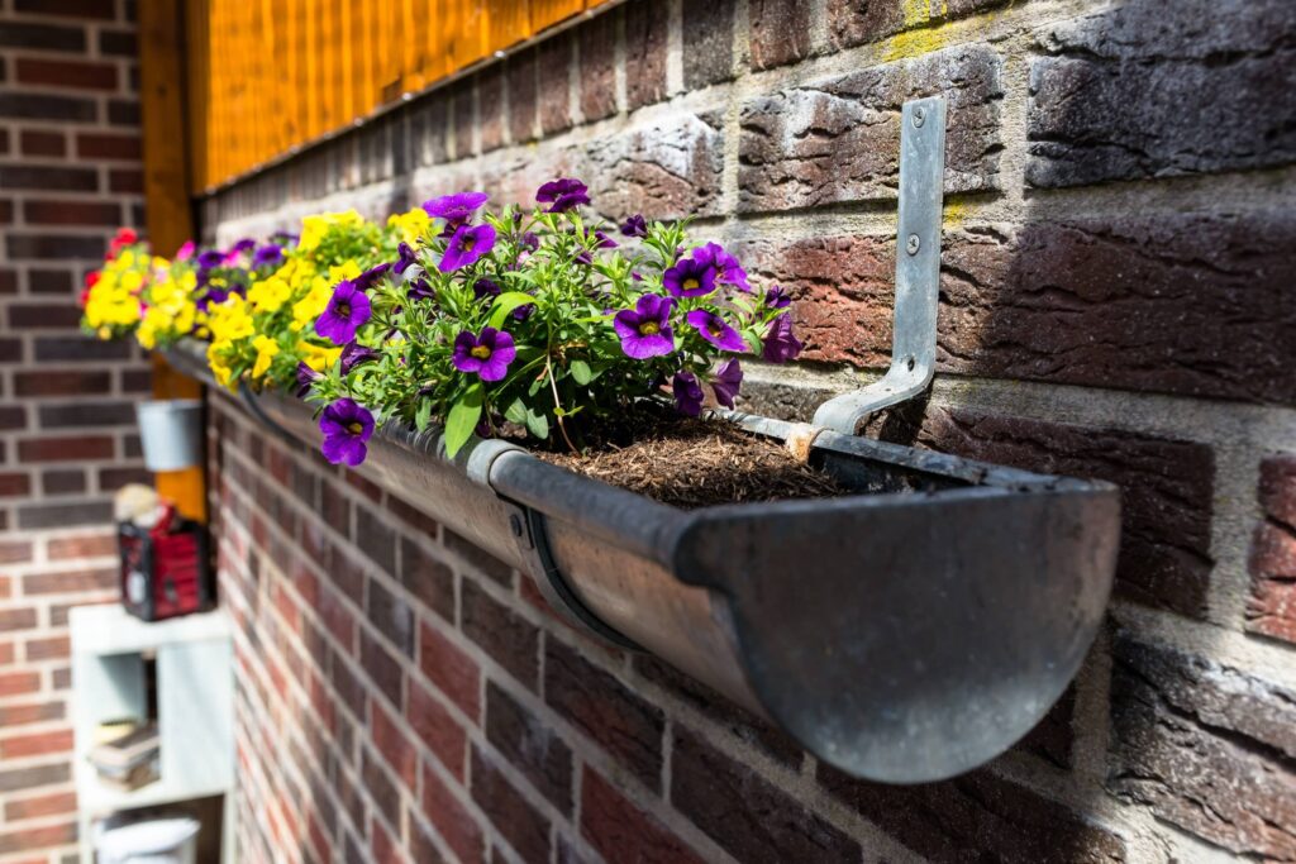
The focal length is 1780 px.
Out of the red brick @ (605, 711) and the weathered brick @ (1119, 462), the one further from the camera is the red brick.
